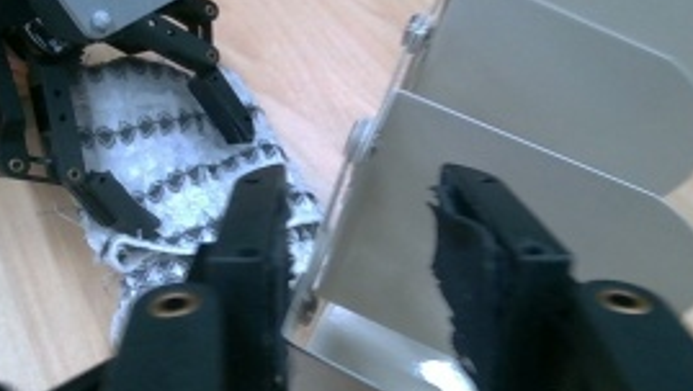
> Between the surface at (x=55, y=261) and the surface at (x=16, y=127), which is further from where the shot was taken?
The surface at (x=55, y=261)
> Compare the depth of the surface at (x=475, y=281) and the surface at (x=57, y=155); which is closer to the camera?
The surface at (x=475, y=281)
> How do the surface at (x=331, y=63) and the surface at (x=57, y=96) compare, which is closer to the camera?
The surface at (x=57, y=96)
